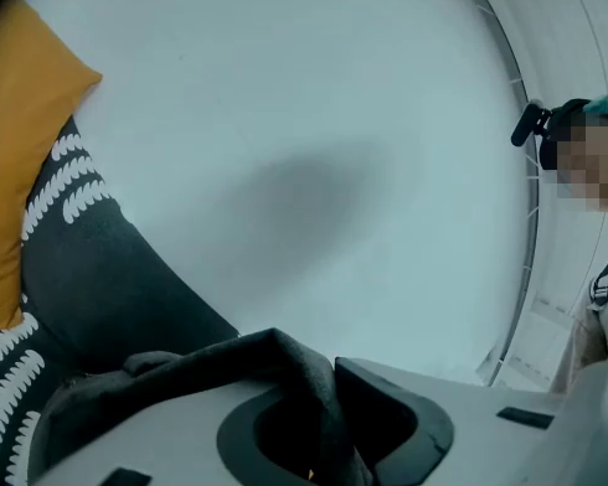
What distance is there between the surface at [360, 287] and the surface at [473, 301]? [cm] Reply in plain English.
Roughly 97.5 centimetres.

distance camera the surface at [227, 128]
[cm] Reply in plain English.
It's 35.6 centimetres away.

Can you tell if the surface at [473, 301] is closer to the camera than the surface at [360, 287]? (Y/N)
N

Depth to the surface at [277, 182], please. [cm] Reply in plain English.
41.4 centimetres or so.

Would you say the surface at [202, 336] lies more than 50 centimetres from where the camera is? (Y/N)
N

